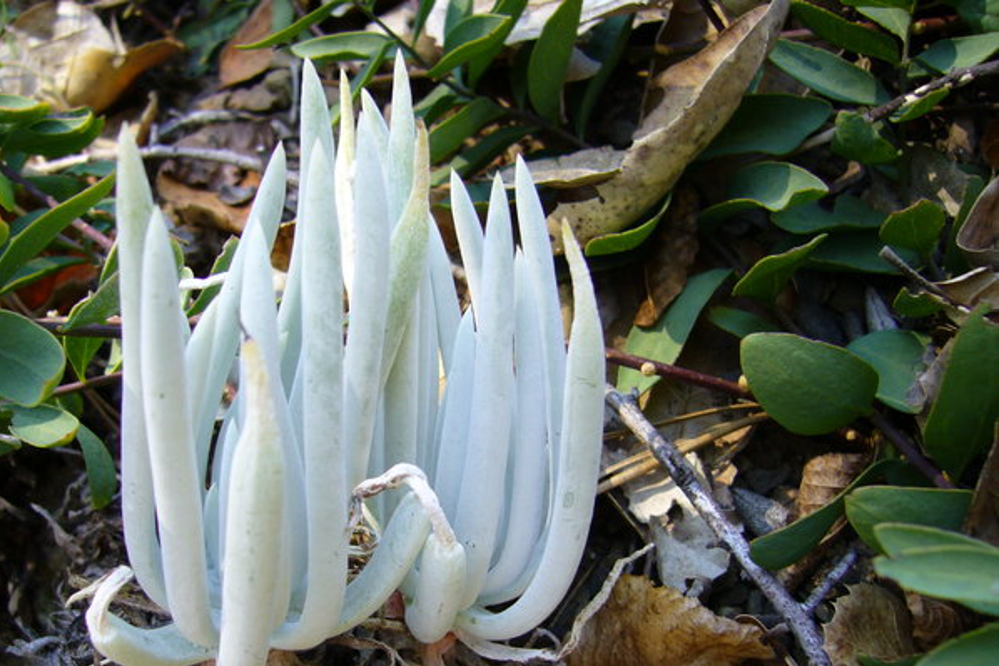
> So how long's the green foliage at (807,381)? A rough figure will do.
3 cm
> What does the green foliage at (807,381) measure across? A rough figure will do.
2 cm
> Length of the thick fleshy leaf at (811,524) (longest side)? A rough figure will do.
4 cm
> What's the depth to the round green leaf at (765,191)? A rough figure will do.
39 cm
